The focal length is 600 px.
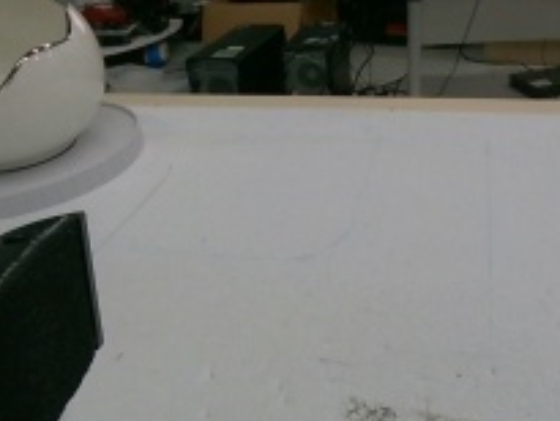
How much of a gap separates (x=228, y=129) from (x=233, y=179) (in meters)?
0.083

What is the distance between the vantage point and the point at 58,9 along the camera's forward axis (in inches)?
15.65

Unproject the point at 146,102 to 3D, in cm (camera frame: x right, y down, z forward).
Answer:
(-12.8, -10.4, 58.0)

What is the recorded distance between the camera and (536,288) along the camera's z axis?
25.8 centimetres

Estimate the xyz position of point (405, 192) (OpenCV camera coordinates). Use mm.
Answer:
(73, -10, 342)

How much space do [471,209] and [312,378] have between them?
0.477 ft

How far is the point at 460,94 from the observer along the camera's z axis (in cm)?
216.3

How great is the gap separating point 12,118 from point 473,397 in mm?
294

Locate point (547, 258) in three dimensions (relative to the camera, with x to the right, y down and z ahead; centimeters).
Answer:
(12.7, 2.3, 27.5)

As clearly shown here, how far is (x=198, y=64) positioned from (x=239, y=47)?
14.2cm

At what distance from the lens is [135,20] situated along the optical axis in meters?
3.031

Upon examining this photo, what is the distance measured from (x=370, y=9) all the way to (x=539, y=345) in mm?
2772

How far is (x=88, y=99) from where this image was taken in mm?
393

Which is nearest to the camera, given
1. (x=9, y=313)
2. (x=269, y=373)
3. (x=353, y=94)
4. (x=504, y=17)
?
(x=9, y=313)

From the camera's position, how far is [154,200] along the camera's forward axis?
1.199 ft

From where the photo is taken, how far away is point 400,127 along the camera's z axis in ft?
1.380

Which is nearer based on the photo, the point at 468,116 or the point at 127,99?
the point at 468,116

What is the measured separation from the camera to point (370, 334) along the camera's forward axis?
0.800 feet

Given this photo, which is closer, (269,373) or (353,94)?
(269,373)

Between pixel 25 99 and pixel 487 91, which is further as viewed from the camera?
pixel 487 91

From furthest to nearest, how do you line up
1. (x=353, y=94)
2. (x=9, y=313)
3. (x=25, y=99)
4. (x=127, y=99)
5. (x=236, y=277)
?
(x=353, y=94) → (x=127, y=99) → (x=25, y=99) → (x=236, y=277) → (x=9, y=313)

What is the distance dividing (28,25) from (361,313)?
31.4cm

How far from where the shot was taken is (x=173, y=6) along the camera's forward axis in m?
3.293
